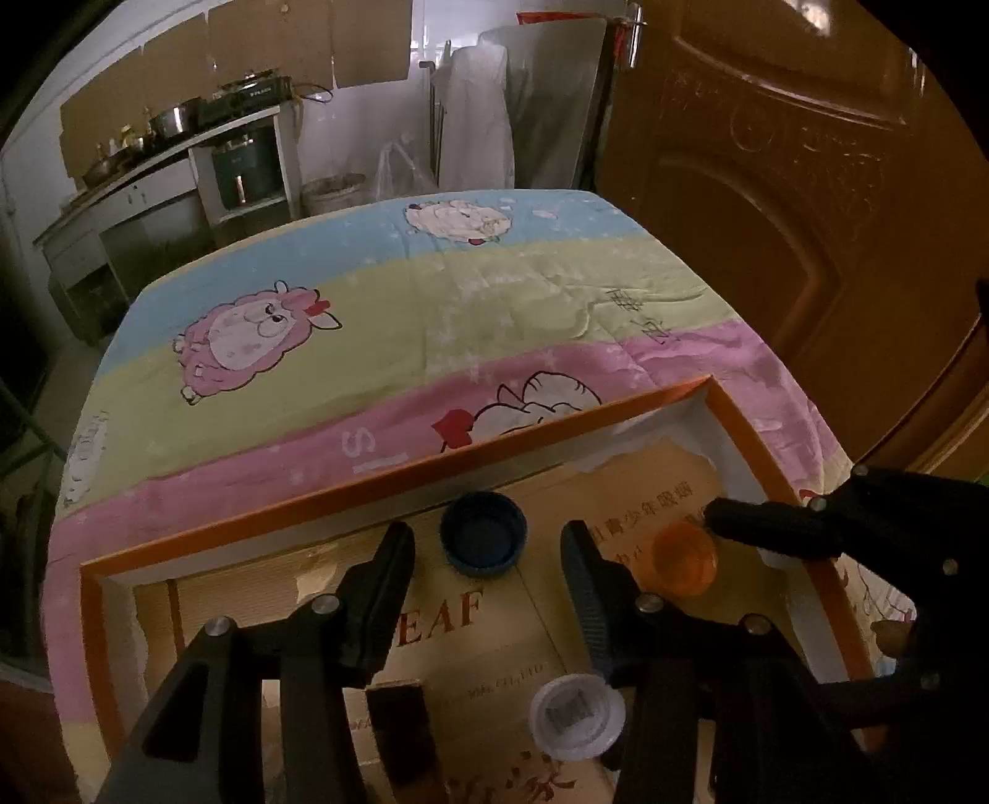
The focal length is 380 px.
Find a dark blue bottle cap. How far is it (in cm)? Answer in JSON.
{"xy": [484, 534], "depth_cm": 13.8}
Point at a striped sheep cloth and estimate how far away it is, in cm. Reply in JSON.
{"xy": [433, 297], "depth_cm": 22.4}
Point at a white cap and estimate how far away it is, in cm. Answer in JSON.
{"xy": [577, 715], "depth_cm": 9.5}
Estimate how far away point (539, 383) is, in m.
0.185
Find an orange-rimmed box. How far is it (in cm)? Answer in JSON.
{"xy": [311, 501], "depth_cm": 11.2}
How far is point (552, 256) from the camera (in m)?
0.267
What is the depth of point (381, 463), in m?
0.157
